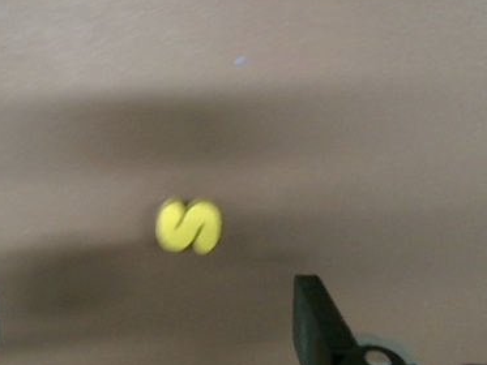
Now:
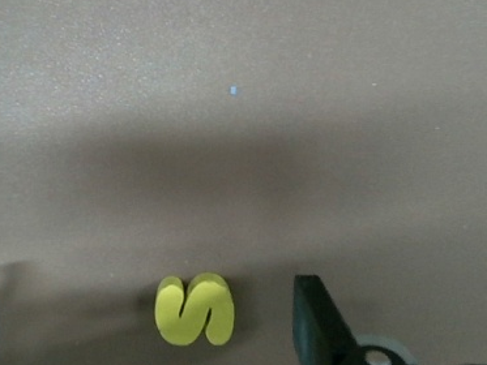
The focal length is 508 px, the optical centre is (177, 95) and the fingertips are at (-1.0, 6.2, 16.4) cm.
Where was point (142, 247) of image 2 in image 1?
[148, 177]
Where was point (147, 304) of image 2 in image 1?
[150, 217]
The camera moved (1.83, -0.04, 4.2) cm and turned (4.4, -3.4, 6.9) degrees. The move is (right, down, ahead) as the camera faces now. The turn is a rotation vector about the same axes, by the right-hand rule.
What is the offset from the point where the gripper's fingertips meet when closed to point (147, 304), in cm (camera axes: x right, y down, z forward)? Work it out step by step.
Match in image 1: (150, 217)
Lens distortion: small
With the camera's turn undone = (150, 217) rotated by (-4.4, 3.4, -6.9) degrees = (197, 260)
Disparity in x = 197 - 147 = 50 px
Pixels from centre = 197 - 177 = 20 px
Depth = (focal length * move right - pixels from centre * move ahead) / disparity = (508 * 1.83 - 20 * 4.2) / 50 = (929.64 - 84) / 50 = 845.64 / 50 = 16.9 cm
Right of the camera = (x - centre x) * depth / focal length = (147 - 177) * 16.9 / 508 = -1.0 cm
Down from the camera = (y - centre y) * depth / focal length = (304 - 95) * 16.9 / 508 = 7.0 cm
Offset = (right, down, depth) - fingertips = (-1.0, 7.0, 16.9) - (-1.0, 6.2, 16.4) = (0.0, 0.8, 0.5) cm
Between the fingers? yes
